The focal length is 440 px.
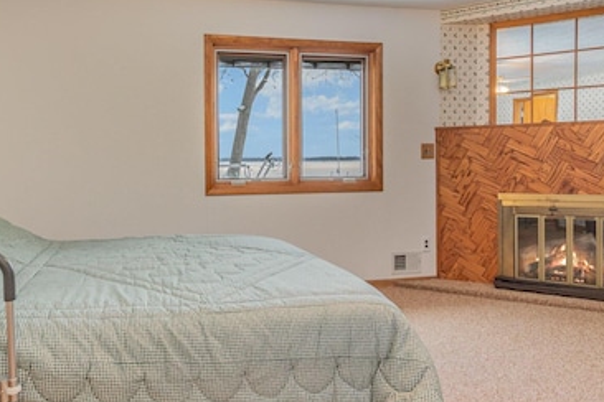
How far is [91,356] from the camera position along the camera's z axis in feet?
3.82

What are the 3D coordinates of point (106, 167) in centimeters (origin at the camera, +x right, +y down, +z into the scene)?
(-148, -25, 305)

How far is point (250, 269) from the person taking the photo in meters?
1.75

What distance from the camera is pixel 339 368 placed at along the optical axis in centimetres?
141

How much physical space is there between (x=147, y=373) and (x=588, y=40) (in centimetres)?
431

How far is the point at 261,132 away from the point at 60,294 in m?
2.54

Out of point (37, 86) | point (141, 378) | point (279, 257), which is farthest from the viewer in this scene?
point (37, 86)

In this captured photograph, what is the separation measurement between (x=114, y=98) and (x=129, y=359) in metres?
2.37

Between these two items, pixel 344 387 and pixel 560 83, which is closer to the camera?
pixel 344 387

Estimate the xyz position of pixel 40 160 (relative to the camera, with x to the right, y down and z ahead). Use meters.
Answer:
(-1.91, -0.29, 2.86)

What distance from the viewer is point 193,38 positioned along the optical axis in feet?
10.6

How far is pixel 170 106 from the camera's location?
319cm

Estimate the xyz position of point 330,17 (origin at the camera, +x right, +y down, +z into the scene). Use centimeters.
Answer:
(22, -156, 368)

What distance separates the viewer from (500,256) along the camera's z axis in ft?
13.2

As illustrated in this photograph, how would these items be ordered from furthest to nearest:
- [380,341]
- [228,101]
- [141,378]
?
[228,101] → [380,341] → [141,378]

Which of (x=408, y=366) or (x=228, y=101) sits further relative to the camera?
(x=228, y=101)

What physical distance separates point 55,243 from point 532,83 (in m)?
4.02

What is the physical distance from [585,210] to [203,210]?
9.56 ft

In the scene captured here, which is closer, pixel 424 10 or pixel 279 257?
pixel 279 257

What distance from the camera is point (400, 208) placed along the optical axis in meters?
4.04

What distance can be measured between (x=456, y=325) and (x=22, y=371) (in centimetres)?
276

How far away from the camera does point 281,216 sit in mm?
3634

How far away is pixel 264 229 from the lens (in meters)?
3.58
